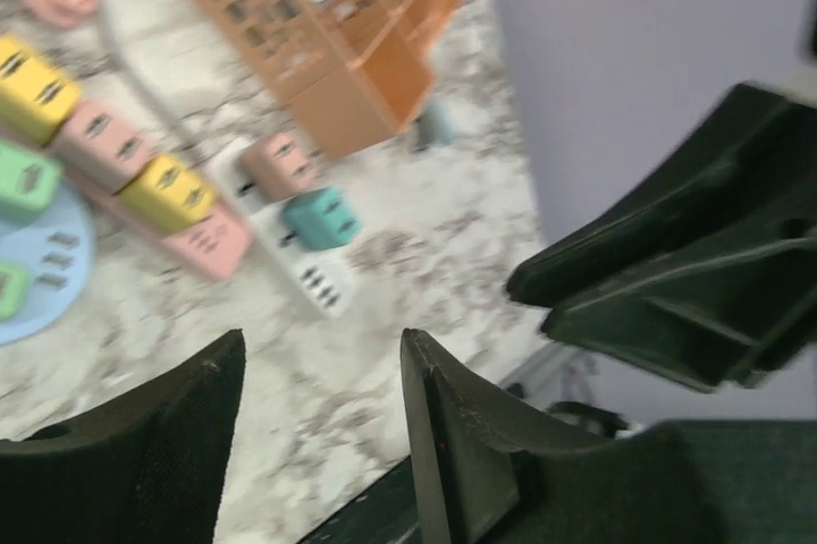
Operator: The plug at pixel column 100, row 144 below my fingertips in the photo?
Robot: No
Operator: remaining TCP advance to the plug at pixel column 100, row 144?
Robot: About 13.2cm
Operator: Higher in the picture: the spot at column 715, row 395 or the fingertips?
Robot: The fingertips
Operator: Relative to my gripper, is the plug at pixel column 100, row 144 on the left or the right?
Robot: Left
